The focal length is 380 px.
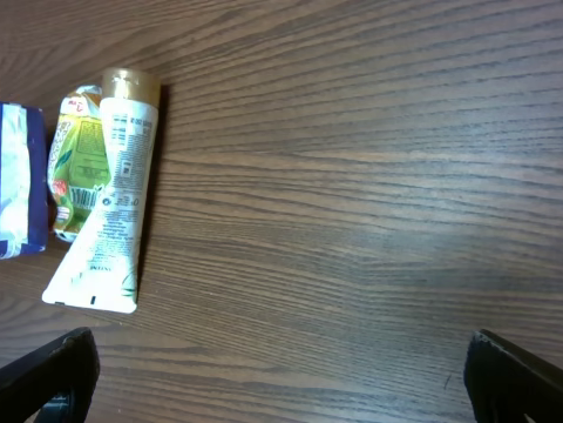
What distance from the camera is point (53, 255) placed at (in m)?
0.408

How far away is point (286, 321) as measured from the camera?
0.952 feet

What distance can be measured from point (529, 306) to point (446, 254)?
0.176 feet

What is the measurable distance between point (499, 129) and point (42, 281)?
1.491 ft

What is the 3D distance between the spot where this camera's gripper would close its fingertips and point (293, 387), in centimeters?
21.6

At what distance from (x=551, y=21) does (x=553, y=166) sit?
8.5cm

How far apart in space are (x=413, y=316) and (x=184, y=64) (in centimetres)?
27.8

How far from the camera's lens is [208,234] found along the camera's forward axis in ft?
1.057

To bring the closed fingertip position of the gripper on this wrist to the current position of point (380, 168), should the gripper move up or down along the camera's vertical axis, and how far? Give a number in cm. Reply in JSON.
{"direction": "up", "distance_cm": 6.4}

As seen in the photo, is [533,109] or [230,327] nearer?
[533,109]

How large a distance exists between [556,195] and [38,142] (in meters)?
0.402

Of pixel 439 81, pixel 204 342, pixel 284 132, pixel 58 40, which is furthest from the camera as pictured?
pixel 58 40

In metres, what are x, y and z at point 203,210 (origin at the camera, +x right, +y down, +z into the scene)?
(-0.066, 0.000, 0.324)

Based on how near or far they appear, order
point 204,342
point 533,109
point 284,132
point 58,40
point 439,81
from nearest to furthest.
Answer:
1. point 533,109
2. point 439,81
3. point 284,132
4. point 204,342
5. point 58,40

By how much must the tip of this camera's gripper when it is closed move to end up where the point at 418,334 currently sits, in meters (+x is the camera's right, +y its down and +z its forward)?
(0.091, 0.046, 0.156)

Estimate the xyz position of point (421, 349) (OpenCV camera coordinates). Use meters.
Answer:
(0.092, 0.090, 0.249)

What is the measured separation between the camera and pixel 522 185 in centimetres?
22.7

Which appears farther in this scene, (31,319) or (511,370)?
(31,319)

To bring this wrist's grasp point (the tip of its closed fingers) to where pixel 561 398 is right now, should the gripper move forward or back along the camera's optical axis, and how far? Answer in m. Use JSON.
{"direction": "back", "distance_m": 0.031}

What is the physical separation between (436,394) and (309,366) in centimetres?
8.8

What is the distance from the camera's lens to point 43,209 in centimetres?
33.7

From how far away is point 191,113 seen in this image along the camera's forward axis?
0.331 m

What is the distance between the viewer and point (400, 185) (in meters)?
0.257

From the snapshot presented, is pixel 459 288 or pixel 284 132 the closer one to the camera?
pixel 459 288

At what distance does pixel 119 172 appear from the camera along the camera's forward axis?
30.5 centimetres

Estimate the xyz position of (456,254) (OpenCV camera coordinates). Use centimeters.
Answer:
(11.1, 2.7, 24.1)

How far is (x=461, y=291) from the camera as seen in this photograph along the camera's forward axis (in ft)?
0.787
